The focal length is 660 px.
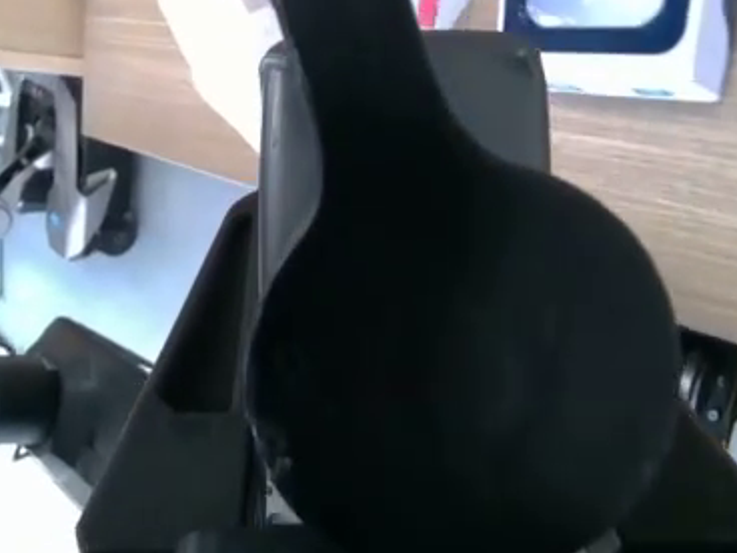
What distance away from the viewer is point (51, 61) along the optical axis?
0.722 m

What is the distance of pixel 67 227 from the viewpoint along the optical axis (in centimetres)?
179.4

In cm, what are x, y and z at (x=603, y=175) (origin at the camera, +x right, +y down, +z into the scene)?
(12.3, -5.4, 35.1)

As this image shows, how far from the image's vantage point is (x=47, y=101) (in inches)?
71.51

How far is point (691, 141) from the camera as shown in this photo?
12.72 inches

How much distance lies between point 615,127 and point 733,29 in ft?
0.215

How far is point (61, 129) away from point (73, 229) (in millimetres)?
288

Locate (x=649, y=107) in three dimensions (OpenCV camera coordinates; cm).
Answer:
(14.0, -8.5, 33.3)

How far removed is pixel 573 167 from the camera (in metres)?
0.361

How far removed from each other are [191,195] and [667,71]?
1.604 metres

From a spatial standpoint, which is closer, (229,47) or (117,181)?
(229,47)

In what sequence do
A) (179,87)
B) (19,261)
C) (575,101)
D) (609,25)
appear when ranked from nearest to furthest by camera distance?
(609,25), (575,101), (179,87), (19,261)

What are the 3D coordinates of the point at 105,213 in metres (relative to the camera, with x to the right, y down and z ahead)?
(-0.760, -0.183, 1.840)

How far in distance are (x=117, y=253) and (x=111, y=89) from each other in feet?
4.520

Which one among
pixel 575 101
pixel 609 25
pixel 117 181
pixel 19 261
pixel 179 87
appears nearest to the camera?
pixel 609 25

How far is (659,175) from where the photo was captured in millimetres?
334

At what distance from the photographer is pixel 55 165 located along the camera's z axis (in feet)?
5.992

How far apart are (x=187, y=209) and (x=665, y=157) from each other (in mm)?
1589

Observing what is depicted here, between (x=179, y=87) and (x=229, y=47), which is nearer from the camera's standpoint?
(x=229, y=47)

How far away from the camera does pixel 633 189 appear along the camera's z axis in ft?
1.123

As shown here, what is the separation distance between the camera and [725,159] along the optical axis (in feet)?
1.033

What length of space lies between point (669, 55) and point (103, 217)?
179.8 centimetres
